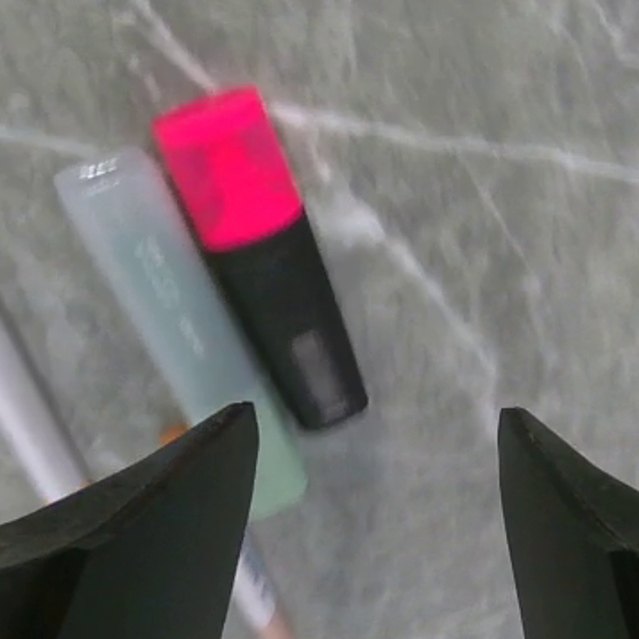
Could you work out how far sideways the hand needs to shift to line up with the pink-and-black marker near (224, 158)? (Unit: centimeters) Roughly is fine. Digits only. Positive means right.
-4
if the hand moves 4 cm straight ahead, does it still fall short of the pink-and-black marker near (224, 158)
Yes
